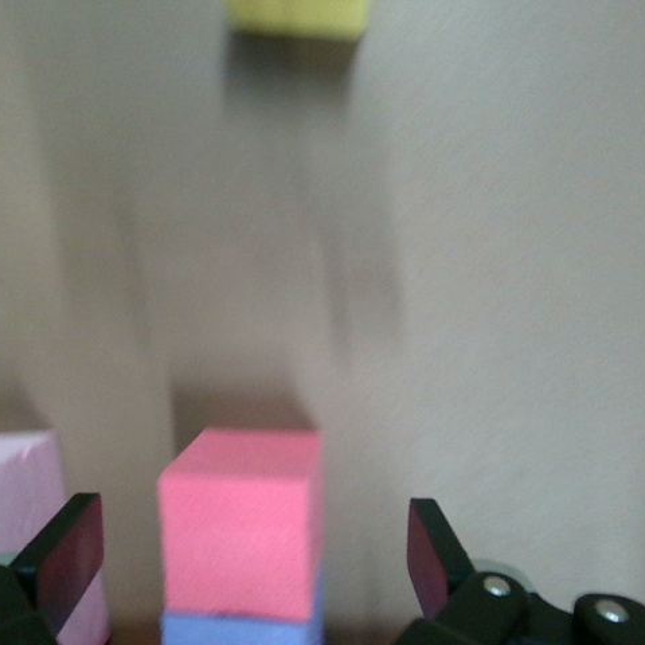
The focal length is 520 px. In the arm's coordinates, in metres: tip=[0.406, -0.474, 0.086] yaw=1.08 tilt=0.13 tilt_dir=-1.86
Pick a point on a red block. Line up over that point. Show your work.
Red block: pixel (242, 518)
Where the gripper would land: (268, 495)
Offset right in the picture ≈ -0.010 m
Offset up in the picture ≈ -0.009 m
Picture right, in the arm's axes = (cos(yaw), sin(yaw)) = (cos(1.08), sin(1.08)) = (0.471, 0.882)
Picture up, in the arm's axes = (-sin(yaw), cos(yaw)) = (-0.882, 0.471)
Move = offset right × picture right + offset up × picture up = -0.010 × (0.471, 0.882) + (-0.009) × (-0.882, 0.471) = (0.003, -0.013) m
Goal = tip + move = (0.406, -0.474) + (0.003, -0.013) = (0.409, -0.487) m
Length of the move = √(0.003² + (-0.013)²) = 0.013 m
Lined up already (within 0.02 m)? 0.013 < 0.02, so yes
